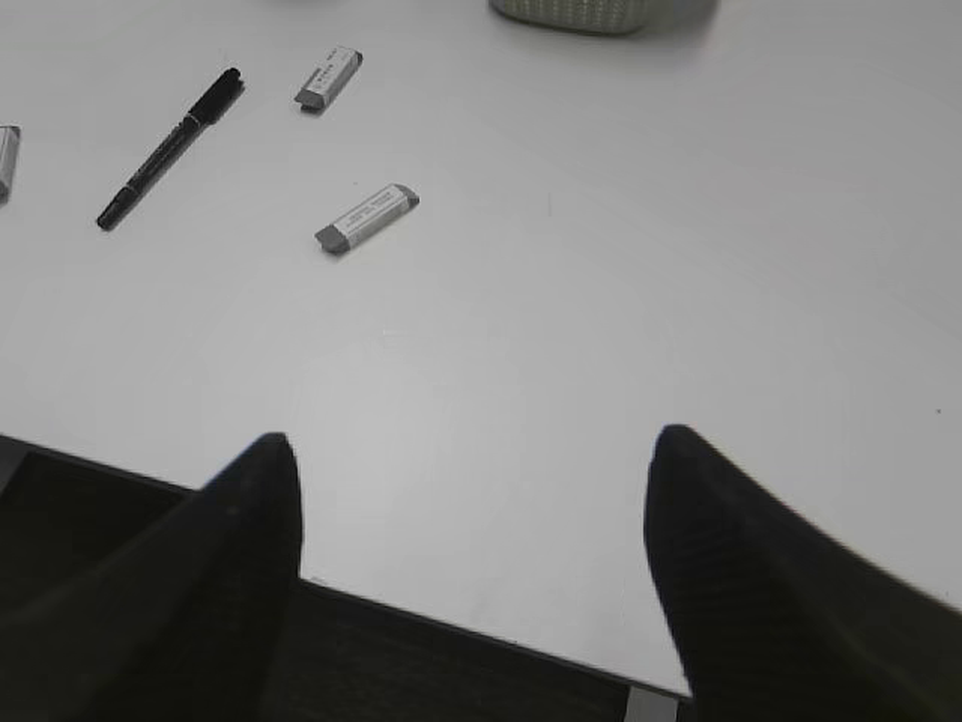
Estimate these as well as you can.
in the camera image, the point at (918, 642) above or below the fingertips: below
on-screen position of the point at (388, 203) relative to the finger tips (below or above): above
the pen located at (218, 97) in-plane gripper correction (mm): left 157 and up 15
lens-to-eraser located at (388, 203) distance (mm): 421
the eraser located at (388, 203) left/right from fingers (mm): left 45
